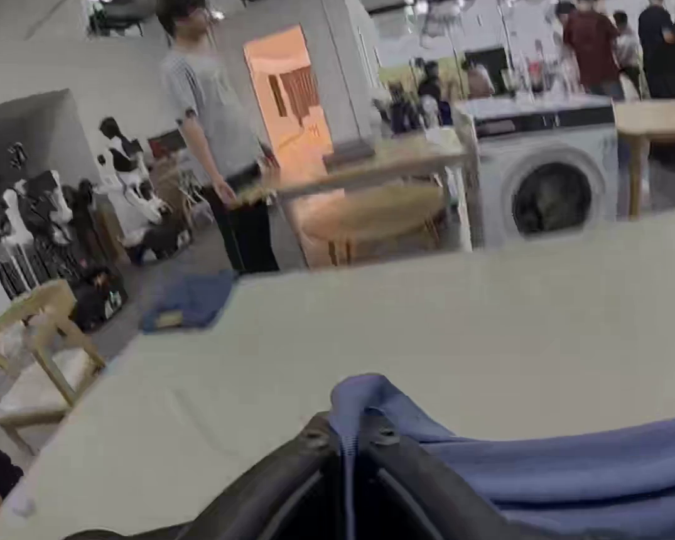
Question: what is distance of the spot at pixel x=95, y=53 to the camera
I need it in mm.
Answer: 3709 millimetres.

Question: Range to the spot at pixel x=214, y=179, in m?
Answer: 1.416 metres.

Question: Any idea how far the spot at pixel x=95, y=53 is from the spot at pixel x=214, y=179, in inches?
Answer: 181.1 inches.

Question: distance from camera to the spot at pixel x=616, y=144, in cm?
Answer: 102.7 centimetres.

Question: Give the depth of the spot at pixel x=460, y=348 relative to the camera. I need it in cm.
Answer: 60.3 centimetres.

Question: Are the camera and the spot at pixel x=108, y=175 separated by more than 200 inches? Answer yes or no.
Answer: No.

